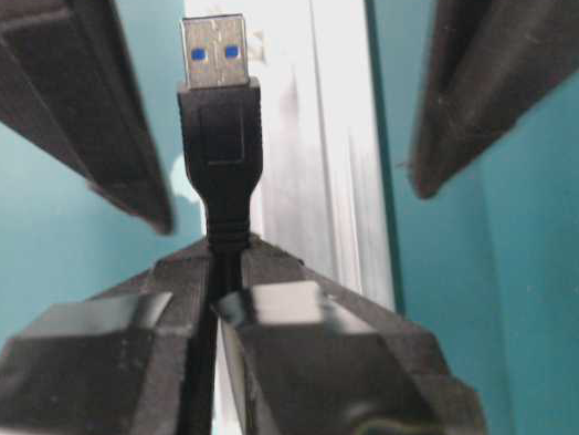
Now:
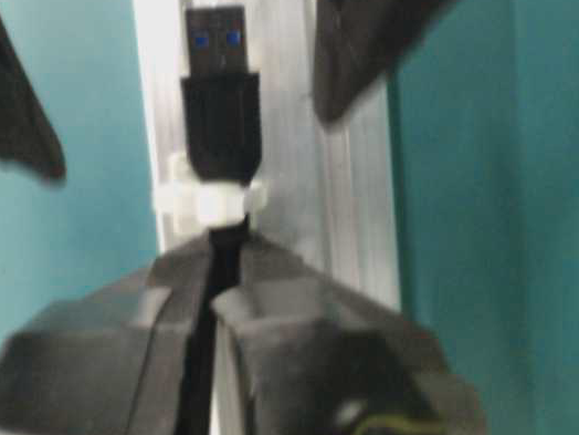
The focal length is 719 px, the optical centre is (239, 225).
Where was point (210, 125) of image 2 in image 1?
moved
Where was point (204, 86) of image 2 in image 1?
moved
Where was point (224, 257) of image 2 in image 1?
on the gripper
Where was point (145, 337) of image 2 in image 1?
on the gripper
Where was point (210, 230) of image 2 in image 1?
moved
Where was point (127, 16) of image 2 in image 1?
out of view
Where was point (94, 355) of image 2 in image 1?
on the gripper
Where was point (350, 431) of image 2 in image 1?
on the gripper
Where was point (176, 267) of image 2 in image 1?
on the gripper
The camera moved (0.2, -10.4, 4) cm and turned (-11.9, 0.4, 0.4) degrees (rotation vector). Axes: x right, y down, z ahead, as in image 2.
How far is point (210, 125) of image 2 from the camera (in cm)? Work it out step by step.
Match in image 1: it moved, so can't triangulate
Estimated depth ≈ 12.8 cm
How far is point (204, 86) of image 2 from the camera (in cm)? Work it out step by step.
Match in image 1: it moved, so can't triangulate
Estimated depth ≈ 12.3 cm
